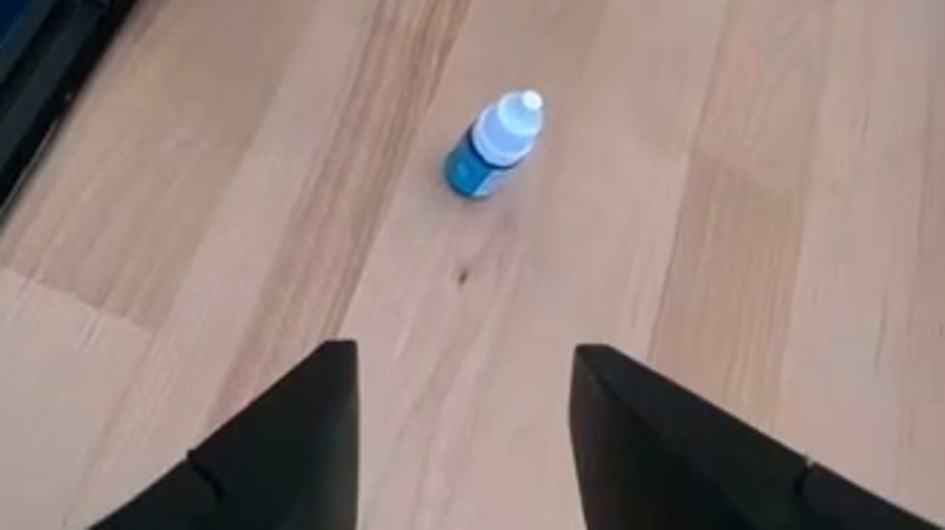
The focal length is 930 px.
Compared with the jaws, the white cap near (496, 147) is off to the right.
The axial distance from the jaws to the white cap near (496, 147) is 6.5 in.
